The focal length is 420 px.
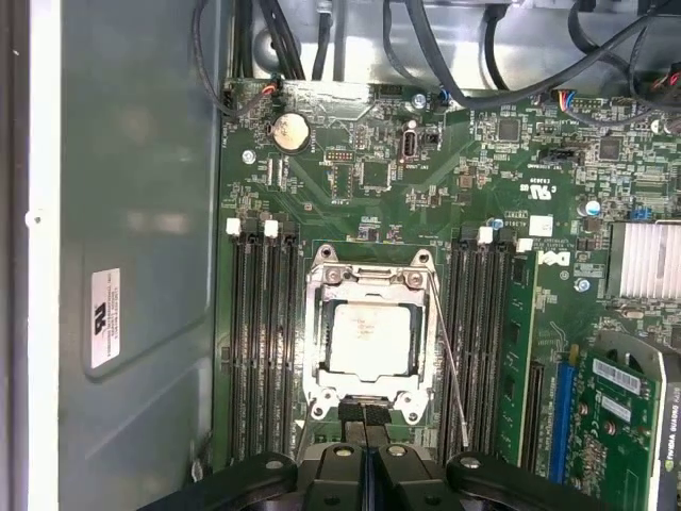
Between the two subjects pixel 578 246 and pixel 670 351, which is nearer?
pixel 670 351

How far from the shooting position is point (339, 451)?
0.384 ft

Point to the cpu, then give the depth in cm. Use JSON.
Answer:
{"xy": [367, 336], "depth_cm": 24.1}

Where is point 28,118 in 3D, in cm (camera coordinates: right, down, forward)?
(-7.1, -3.2, 9.4)

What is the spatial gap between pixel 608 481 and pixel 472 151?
0.603ft

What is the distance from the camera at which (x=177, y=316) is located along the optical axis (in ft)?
0.65

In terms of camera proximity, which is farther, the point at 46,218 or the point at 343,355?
the point at 343,355

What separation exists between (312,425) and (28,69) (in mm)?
220

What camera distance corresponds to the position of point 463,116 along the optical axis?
9.47 inches

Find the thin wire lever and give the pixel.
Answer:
(462,414)

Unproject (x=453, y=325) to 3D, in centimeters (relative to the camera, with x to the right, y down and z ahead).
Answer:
(6.6, 3.8, 24.6)

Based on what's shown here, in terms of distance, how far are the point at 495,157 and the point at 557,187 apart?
0.132ft

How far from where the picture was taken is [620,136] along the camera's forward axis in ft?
0.79

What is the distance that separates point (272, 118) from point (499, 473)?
208mm

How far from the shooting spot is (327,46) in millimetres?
253

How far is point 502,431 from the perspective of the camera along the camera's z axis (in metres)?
0.24

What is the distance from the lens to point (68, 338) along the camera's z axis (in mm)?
118

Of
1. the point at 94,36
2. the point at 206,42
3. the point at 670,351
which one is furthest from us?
the point at 206,42

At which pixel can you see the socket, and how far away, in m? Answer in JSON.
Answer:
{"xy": [318, 351], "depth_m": 0.246}

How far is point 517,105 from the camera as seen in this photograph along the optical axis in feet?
0.79
